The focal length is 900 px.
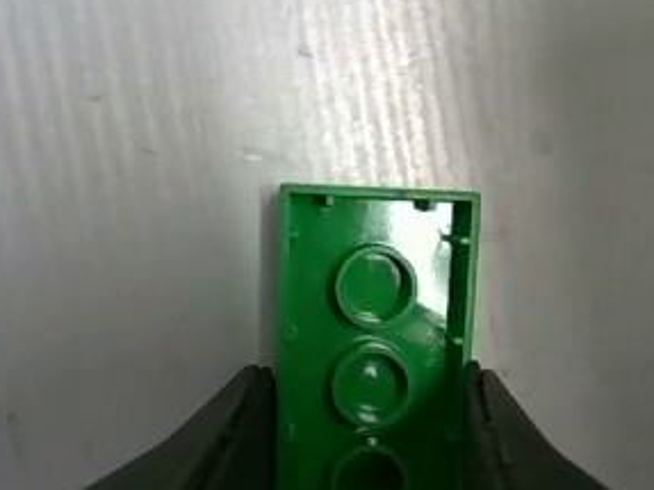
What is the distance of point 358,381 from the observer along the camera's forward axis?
0.14 m

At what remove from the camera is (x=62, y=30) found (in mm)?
147

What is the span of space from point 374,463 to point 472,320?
0.03 meters

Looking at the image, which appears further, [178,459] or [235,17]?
[235,17]

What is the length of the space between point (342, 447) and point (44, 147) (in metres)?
0.07

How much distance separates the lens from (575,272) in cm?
15.3

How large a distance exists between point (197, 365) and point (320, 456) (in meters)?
0.03

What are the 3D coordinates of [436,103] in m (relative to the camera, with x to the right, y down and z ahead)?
(0.019, -0.024, 0.151)

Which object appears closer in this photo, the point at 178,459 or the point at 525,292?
the point at 178,459

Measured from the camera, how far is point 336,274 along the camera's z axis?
0.476 feet

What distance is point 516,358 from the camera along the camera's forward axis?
0.503 ft

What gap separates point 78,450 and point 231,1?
0.08 m

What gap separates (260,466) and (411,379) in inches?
1.17

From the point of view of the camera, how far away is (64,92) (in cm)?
14.8

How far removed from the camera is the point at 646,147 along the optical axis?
15.4 cm

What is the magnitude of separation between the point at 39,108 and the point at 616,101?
0.315ft

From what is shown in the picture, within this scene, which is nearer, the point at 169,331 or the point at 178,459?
the point at 178,459

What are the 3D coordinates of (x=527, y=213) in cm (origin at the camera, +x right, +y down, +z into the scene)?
(3.5, -0.5, 15.3)

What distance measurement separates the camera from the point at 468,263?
143mm

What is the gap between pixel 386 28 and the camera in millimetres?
150

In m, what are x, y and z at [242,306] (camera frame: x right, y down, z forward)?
(-0.014, 0.010, 0.150)
